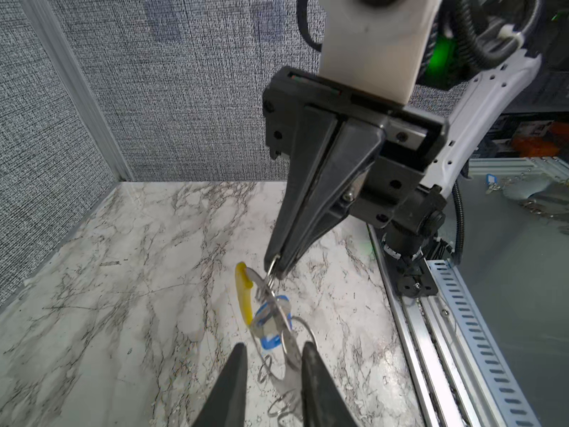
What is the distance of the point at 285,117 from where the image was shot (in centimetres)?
14.6

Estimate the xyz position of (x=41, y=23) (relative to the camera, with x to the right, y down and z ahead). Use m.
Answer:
(-0.544, -0.395, 0.514)

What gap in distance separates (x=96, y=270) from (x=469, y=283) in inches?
28.54

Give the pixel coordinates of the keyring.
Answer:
[244, 295]

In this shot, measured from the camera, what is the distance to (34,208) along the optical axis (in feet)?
1.670

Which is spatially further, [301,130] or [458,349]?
[458,349]

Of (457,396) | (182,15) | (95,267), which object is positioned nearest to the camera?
(457,396)

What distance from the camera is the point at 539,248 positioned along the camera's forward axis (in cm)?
49.7

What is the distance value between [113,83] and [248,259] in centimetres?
56.6

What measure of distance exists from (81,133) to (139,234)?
0.342m

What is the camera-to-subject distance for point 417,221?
39.0 centimetres

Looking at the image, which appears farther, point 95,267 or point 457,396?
point 95,267

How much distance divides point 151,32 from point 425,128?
656mm

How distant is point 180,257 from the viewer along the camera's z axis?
494 mm

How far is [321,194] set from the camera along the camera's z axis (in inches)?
4.51

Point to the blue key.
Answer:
[269, 342]

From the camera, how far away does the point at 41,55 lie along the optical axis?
527 mm

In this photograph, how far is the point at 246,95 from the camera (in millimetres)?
617

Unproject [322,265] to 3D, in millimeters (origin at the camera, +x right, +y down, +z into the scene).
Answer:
(73, 98, 475)
